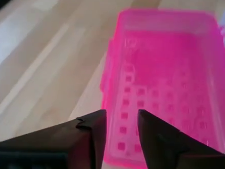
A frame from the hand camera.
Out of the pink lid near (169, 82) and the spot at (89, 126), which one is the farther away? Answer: The pink lid near (169, 82)
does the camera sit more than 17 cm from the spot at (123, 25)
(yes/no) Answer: Yes
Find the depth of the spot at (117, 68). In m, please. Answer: 0.219 m
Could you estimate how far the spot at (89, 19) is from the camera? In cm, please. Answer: 28.9 cm
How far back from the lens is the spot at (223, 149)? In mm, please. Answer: 169 mm
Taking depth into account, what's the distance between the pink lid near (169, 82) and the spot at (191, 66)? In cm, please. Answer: 4.1 cm
